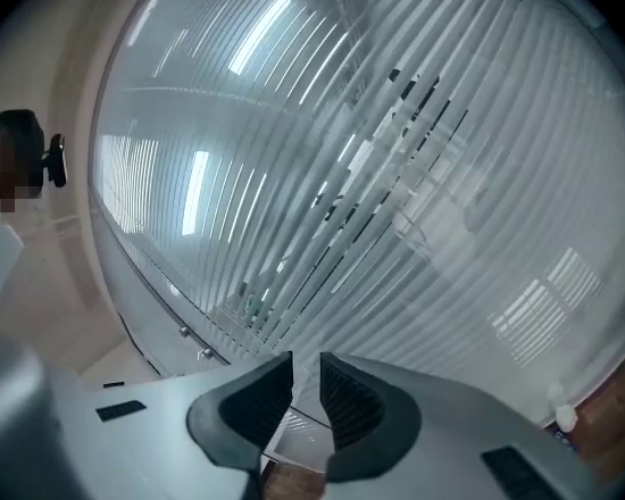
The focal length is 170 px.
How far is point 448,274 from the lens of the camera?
146mm

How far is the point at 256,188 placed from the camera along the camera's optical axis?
178 mm

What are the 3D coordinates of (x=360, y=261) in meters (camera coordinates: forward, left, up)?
(0.168, -0.048, -0.012)

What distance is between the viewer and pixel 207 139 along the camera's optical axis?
17.6 centimetres

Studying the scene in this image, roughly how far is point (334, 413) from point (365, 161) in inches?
7.45

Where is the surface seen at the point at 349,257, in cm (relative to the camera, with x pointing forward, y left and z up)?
(17.1, -3.7, -0.7)

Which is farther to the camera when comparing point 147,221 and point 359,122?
point 147,221

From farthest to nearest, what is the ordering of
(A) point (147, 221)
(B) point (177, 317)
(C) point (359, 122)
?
1. (B) point (177, 317)
2. (A) point (147, 221)
3. (C) point (359, 122)

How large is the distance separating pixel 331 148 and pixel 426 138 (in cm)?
8.4

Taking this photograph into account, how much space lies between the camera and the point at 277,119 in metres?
0.149

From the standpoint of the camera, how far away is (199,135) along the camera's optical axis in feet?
0.579

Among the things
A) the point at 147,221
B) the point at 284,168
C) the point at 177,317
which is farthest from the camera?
the point at 177,317

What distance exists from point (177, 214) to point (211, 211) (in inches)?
3.18

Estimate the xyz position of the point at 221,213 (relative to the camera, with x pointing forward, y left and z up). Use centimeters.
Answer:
(20.2, 11.6, 4.9)

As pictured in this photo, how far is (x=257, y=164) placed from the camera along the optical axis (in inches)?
6.67

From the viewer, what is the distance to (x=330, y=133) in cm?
14.2

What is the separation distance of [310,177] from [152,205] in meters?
0.294

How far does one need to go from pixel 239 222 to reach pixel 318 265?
10.9 centimetres

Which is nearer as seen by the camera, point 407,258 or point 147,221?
point 407,258

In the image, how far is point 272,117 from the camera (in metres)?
0.150

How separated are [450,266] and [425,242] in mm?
38

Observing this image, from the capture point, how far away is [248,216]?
191mm

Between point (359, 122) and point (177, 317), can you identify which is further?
point (177, 317)
